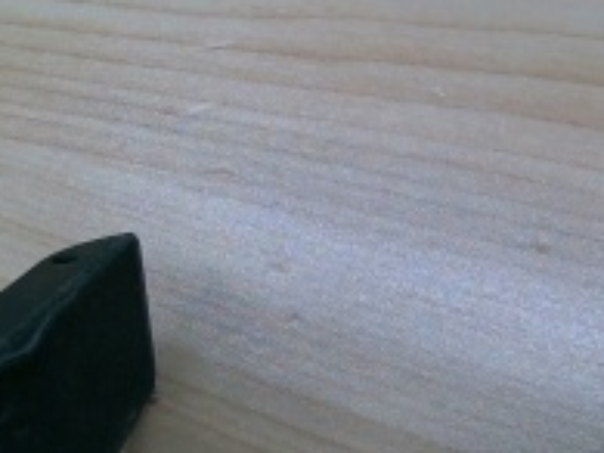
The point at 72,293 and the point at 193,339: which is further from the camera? The point at 193,339 is the more distant one.
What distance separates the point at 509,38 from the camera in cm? Roughly 12.4 centimetres.
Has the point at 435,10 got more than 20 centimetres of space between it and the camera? no
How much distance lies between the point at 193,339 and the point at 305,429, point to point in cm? My estimate is 2.2 centimetres.
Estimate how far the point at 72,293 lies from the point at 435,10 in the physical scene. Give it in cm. Straight line: 8.8 centimetres.
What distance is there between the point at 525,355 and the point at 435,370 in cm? Around 1.4 centimetres.
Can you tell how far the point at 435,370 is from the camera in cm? That's 9.7 centimetres.
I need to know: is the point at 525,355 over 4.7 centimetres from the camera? yes
